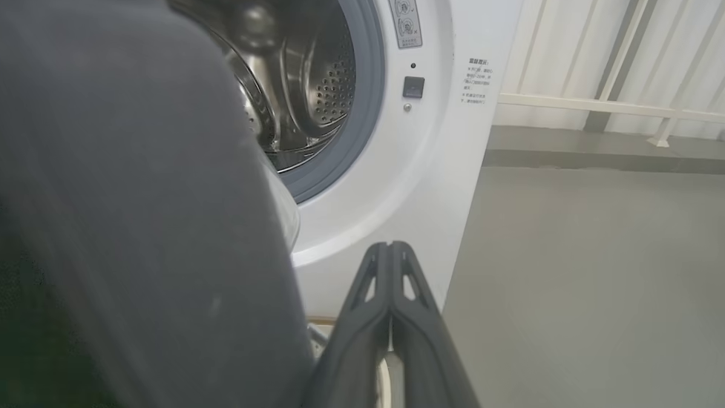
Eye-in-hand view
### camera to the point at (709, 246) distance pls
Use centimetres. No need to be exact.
93

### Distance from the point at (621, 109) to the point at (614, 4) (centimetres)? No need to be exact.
41

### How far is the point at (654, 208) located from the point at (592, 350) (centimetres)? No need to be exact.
72

